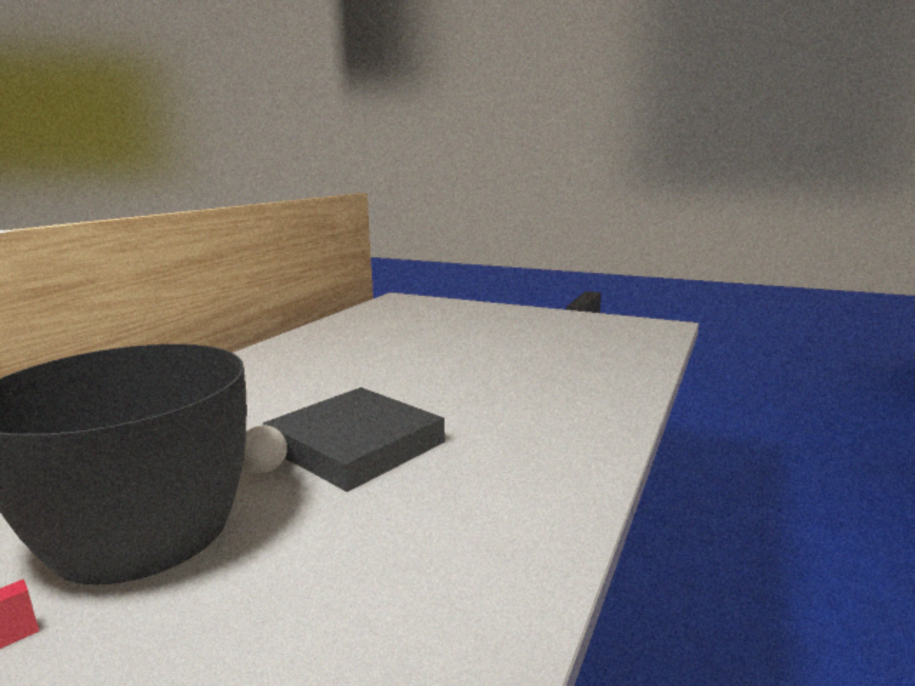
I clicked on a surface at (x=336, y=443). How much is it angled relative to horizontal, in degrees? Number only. 0
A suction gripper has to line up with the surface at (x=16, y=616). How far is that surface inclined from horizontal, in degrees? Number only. 90
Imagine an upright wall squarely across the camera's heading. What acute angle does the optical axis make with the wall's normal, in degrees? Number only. 17
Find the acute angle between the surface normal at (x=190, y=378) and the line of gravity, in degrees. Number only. 86
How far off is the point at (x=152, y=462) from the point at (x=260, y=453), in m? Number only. 0.20
